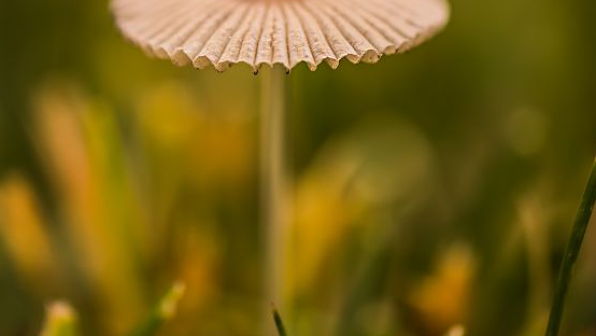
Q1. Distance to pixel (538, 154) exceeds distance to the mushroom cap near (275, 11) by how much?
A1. The distance from the camera to pixel (538, 154) minus the distance to the mushroom cap near (275, 11) comes out to 2.1 cm.

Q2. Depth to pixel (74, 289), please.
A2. The camera depth at pixel (74, 289) is 9.1 cm.

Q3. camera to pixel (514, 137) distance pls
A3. Measured from the camera, pixel (514, 137) is 8.9 cm away.

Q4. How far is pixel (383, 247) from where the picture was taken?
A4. The depth of pixel (383, 247) is 8.2 cm.

